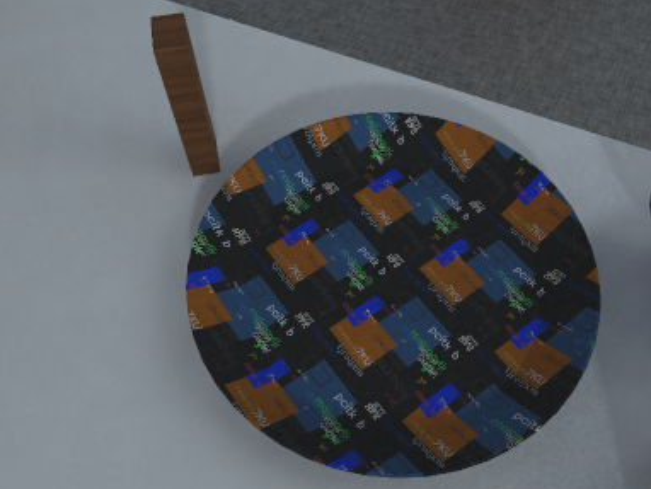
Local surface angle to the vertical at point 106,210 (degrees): 90
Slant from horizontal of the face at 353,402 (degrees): 0
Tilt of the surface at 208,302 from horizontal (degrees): 35
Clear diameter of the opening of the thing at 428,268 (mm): 211
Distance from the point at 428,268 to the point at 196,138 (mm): 149
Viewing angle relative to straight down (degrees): 31
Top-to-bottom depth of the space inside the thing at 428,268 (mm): 17
